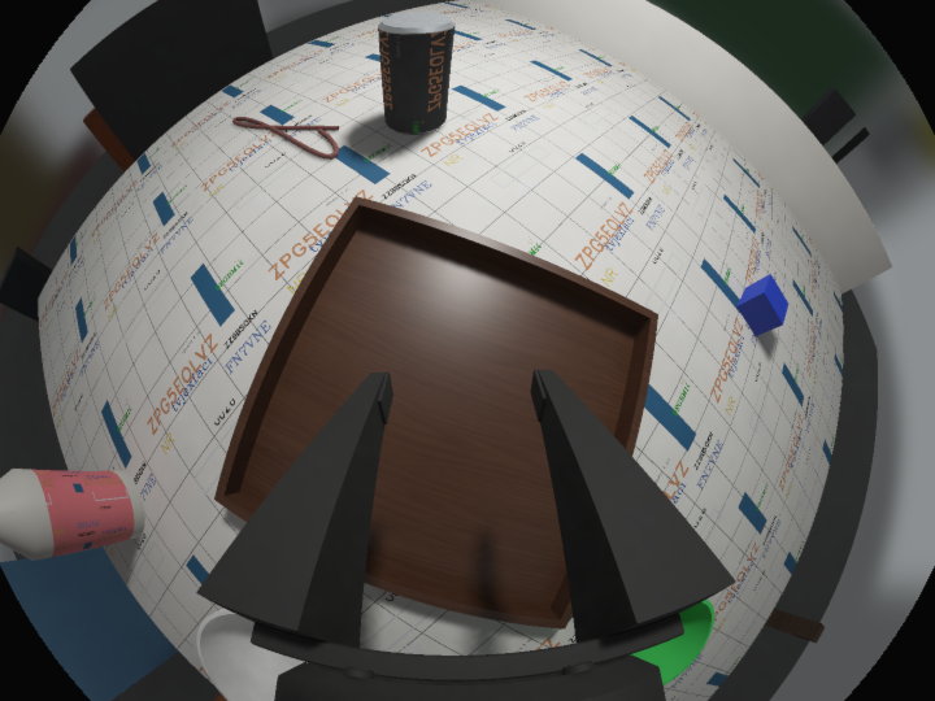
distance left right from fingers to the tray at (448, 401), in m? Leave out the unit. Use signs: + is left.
0.009

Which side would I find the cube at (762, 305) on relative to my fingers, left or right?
right

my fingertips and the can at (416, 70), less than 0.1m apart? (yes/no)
No

